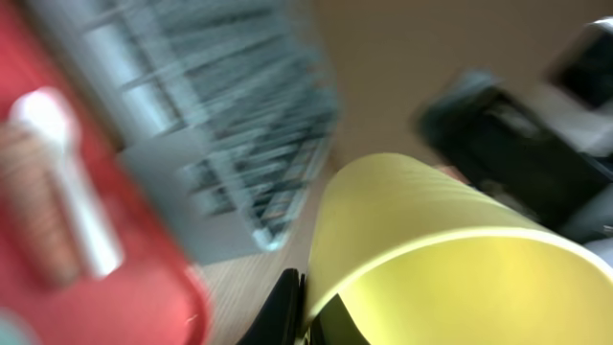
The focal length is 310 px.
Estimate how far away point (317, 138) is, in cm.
59.2
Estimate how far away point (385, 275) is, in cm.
13.8
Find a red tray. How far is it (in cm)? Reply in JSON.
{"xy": [144, 307], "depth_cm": 29.1}
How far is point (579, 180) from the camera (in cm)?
19.1
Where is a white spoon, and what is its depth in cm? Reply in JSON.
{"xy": [41, 111], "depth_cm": 23.9}
